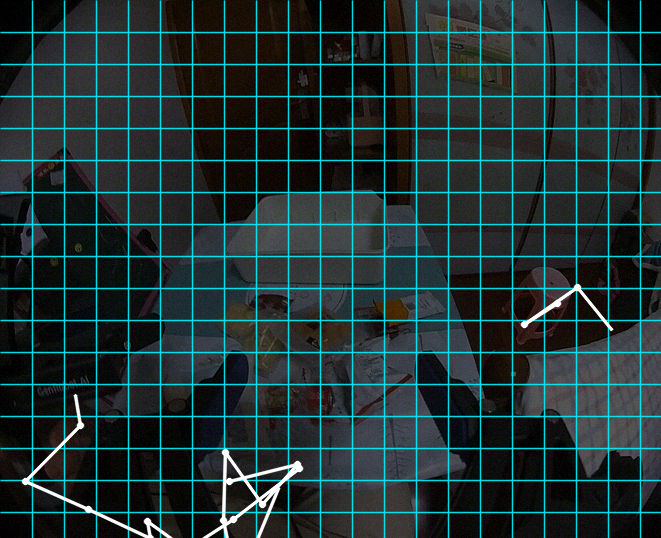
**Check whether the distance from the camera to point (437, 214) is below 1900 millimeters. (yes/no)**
Yes.

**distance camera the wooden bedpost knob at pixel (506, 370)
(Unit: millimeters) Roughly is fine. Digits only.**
402

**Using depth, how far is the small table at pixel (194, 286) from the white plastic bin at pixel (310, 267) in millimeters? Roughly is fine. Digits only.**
301

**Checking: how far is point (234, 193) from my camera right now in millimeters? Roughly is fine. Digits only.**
1700

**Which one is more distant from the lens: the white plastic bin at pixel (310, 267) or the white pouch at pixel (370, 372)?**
white plastic bin

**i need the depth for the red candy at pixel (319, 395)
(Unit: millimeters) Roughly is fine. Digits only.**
297

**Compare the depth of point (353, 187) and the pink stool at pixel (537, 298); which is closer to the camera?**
pink stool at pixel (537, 298)

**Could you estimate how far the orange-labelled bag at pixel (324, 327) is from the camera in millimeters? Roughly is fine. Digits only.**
352

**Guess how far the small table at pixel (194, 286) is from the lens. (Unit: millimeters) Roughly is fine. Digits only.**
542

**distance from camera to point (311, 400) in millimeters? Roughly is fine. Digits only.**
295

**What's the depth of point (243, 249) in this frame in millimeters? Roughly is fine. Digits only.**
531

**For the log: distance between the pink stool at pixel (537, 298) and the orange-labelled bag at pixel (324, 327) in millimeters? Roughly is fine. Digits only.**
1066

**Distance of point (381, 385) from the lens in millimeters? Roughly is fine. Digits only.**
287

